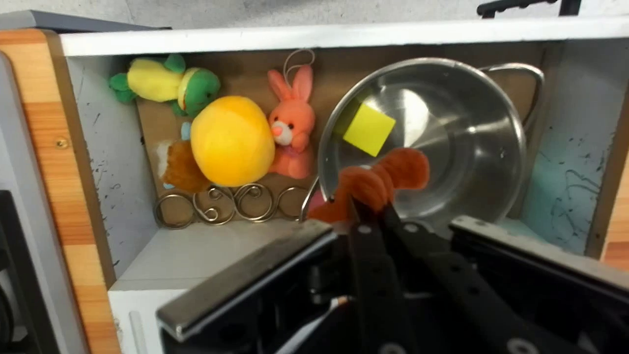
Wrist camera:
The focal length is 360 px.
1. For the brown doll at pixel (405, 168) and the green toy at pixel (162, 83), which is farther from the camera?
the green toy
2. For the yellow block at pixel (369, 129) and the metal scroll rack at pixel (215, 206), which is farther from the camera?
the metal scroll rack
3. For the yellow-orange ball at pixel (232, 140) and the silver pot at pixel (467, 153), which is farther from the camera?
the silver pot
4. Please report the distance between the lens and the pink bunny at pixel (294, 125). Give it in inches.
10.4 in
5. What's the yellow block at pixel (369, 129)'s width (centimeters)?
2.7 cm
